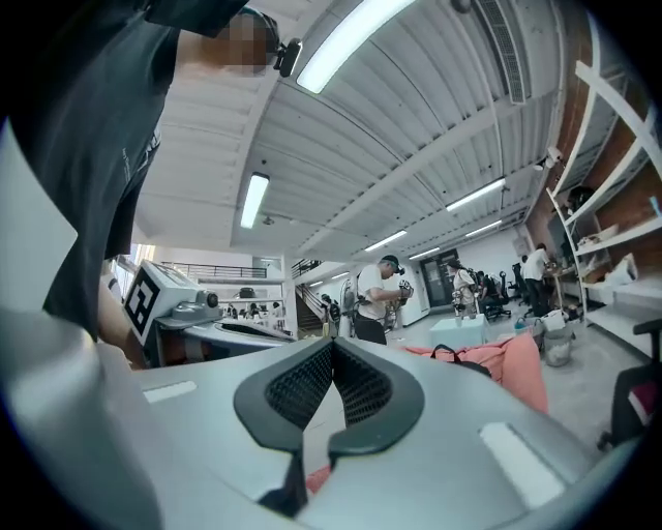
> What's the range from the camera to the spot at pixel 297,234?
375.4 centimeters
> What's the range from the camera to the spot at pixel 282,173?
194.6 centimeters
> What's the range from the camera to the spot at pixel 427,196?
278.1 centimeters
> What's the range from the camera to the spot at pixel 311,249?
466.3 centimeters
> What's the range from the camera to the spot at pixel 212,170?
157.7 centimeters
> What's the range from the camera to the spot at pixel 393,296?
135.0 centimeters
